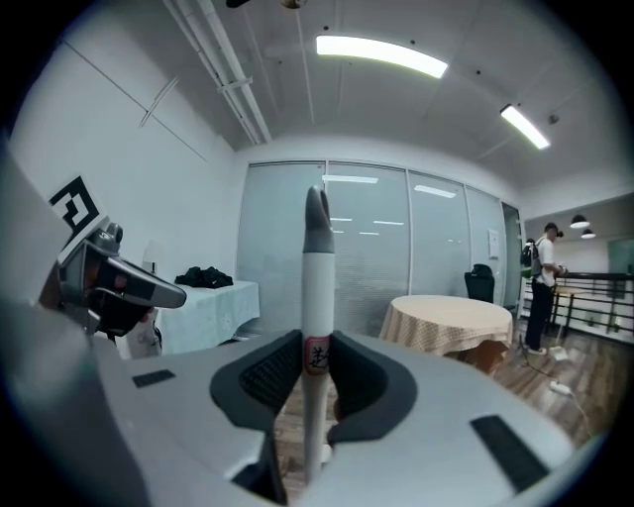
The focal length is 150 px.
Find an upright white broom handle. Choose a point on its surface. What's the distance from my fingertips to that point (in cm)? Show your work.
Where the fingertips would meet: at (309, 327), depth ~ 10.7 cm
Upright white broom handle: at (317, 298), depth ~ 9.4 cm
Ahead = object depth - fingertip depth = 9.4 - 10.7 = -1.3 cm
Right of the fingertips ~ 0.6 cm
Down from the fingertips ~ -2.6 cm
Total distance = sqrt(ahead**2 + right**2 + down**2) = sqrt((-1.3)**2 + 0.6**2 + (-2.6)**2) = 3.0 cm
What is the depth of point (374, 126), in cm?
173.0
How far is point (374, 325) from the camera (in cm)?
166.3
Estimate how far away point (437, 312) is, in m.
0.86
